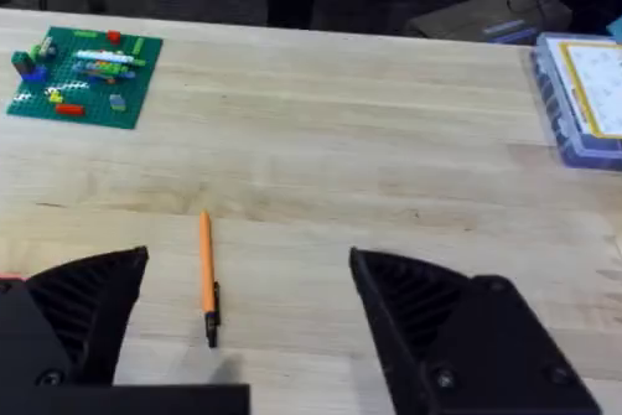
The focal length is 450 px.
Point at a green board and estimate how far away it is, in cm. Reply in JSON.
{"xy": [88, 93], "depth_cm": 57.3}
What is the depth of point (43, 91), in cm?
57.3
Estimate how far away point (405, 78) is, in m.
0.603
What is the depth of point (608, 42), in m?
0.585
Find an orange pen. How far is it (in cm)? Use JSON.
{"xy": [210, 299], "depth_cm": 43.9}
